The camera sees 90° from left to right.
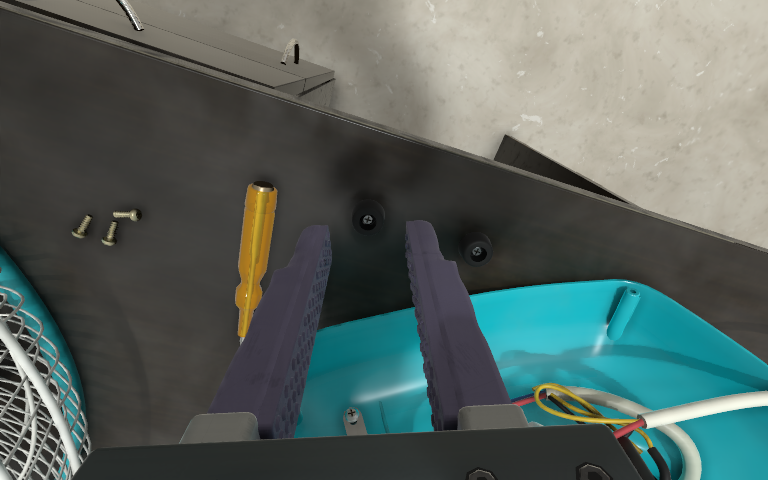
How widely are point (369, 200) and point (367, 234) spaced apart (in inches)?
0.68

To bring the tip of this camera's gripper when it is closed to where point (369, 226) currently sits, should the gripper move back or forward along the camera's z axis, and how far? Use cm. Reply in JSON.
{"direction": "forward", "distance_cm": 2.8}

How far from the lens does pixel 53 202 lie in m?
0.203

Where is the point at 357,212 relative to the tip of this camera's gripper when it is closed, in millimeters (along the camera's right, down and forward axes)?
(-6, -14, 20)

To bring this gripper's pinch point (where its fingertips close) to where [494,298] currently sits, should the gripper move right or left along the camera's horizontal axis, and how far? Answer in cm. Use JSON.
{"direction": "right", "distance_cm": 7.2}

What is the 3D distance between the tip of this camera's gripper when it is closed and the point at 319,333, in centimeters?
6.8

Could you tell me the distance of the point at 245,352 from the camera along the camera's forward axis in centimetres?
9.3

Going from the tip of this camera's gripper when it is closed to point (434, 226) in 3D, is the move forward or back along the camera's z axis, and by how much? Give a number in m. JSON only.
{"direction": "forward", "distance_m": 0.047}

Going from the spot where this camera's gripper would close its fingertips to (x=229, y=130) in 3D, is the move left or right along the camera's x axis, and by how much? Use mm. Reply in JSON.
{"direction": "left", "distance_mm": 70}

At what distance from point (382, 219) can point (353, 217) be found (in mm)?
14

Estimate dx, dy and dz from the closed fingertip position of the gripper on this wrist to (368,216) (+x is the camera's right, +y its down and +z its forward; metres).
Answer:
(-0.001, -0.012, 0.026)

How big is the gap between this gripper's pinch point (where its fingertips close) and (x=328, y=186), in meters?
0.051

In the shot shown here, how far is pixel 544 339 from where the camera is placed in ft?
0.791

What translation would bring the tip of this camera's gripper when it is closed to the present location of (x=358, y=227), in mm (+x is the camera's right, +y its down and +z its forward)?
(-6, -6, 23)

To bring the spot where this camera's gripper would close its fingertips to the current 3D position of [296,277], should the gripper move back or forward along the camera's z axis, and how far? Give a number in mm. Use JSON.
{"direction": "back", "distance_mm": 45}

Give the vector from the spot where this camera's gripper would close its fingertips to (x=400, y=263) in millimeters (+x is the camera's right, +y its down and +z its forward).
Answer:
(17, 14, 56)

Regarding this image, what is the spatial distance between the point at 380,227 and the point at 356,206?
1.6 cm

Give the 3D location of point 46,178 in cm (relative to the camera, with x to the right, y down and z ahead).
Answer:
(-17.4, -3.2, 19.8)

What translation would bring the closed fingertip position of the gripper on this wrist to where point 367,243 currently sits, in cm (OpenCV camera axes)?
(-0.3, 0.2, 5.0)

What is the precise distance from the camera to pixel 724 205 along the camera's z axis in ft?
3.376
